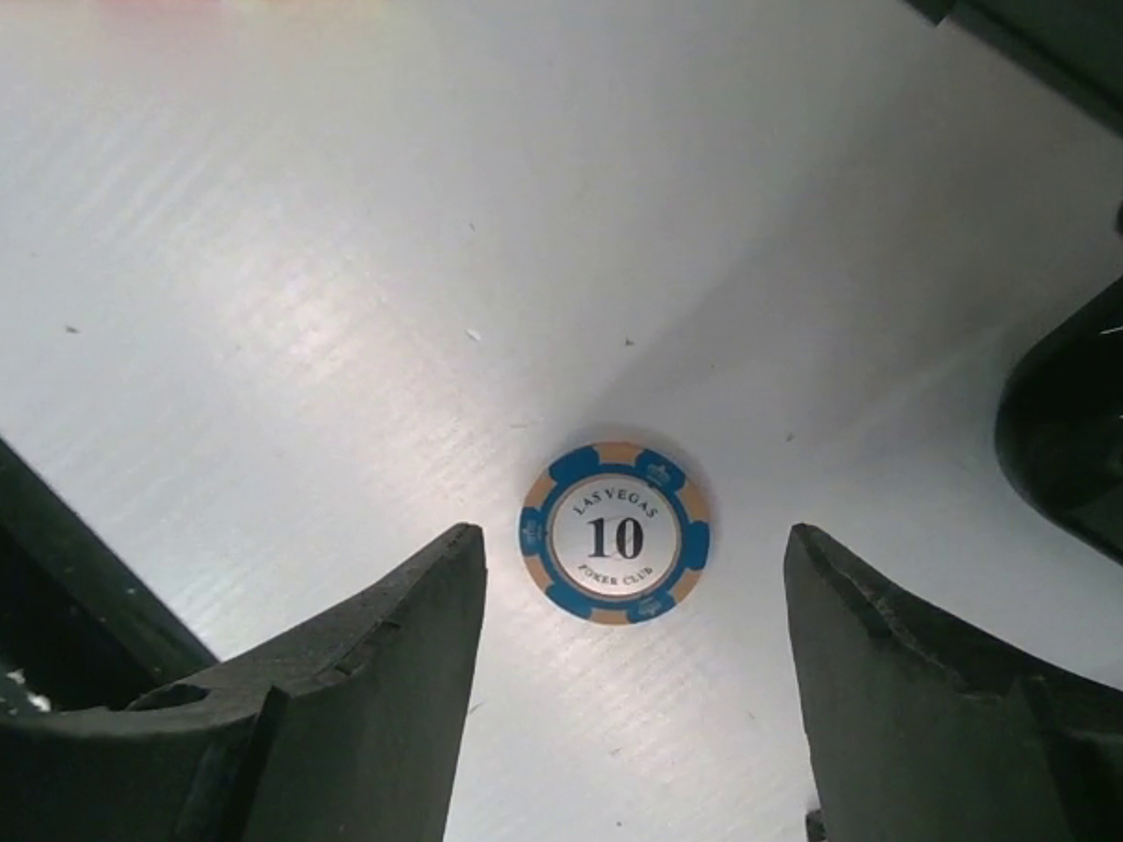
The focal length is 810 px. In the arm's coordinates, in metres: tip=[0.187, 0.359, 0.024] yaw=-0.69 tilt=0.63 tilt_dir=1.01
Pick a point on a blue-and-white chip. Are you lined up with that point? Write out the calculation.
Blue-and-white chip: at (611, 529)
Spot straight below the gripper: (644, 502)
Error right in the image ~ -0.007 m
Error up in the image ~ -0.006 m
Image right, in the arm's axes = (cos(yaw), sin(yaw)) = (cos(-0.69), sin(-0.69)) = (0.771, -0.637)
Image up, in the arm's axes = (-sin(yaw), cos(yaw)) = (0.637, 0.771)
Move = error right * image right + error up * image up = -0.007 * (0.771, -0.637) + (-0.006) * (0.637, 0.771) = (-0.009, 0.000) m
Goal = tip + move = (0.187, 0.359) + (-0.009, 0.000) = (0.178, 0.359) m
Length of the move = sqrt((-0.009)**2 + 0.000**2) = 0.009 m
Lined up (within 0.02 m)? 0.009 < 0.02, so yes
